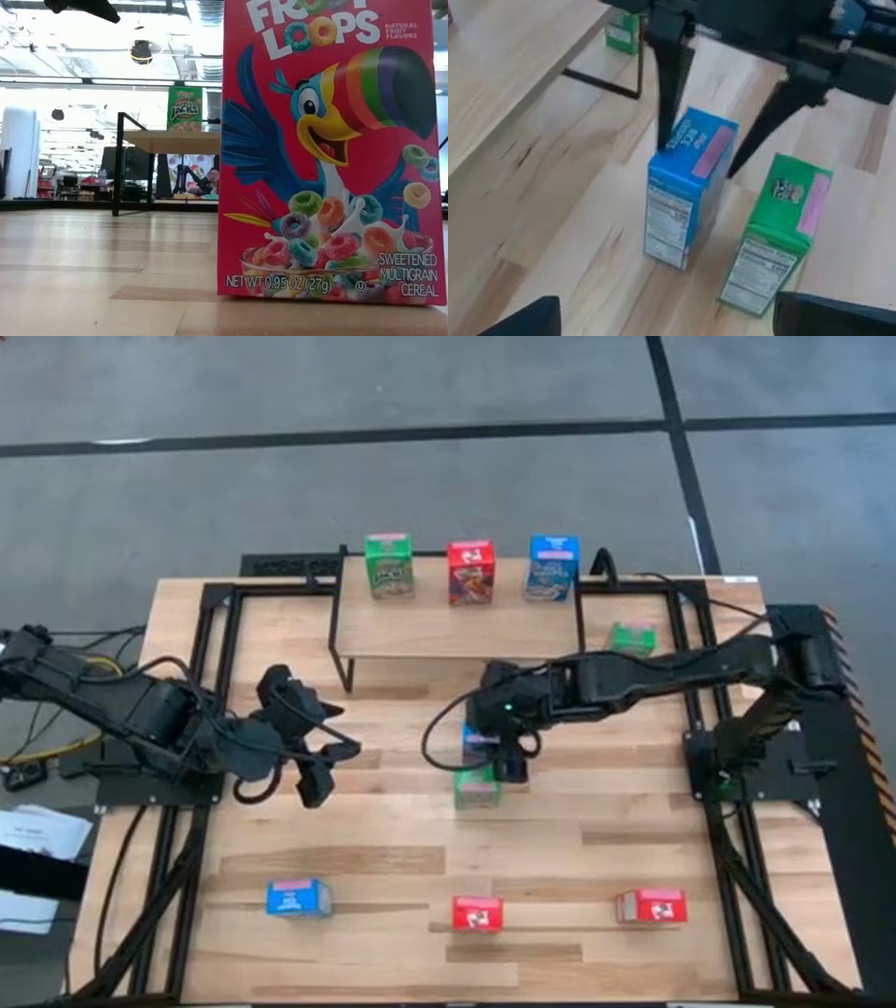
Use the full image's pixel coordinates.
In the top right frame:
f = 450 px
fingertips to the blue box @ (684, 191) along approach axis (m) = 0.206
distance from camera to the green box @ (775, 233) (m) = 0.290
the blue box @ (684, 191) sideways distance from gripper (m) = right: 0.030
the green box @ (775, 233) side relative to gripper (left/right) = right
